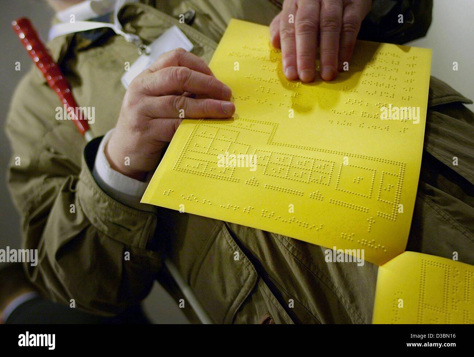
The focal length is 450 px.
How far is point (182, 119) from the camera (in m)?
0.421
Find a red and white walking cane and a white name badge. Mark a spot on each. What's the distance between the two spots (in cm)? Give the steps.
Red and white walking cane: at (50, 72), depth: about 55.7 cm
White name badge: at (156, 51), depth: about 52.3 cm
Gap across the image: about 13.8 cm
Depth gap = 55.7 - 52.3 = 3.4 cm
Distance = sqrt(gap across the image^2 + depth gap^2) = sqrt(13.8^2 + 3.4^2) = 14.2 cm
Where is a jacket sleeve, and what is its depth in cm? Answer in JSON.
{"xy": [74, 212], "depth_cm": 48.3}
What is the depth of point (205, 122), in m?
0.415
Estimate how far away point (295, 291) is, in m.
0.410
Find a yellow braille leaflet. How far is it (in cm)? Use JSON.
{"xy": [306, 148], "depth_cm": 39.1}
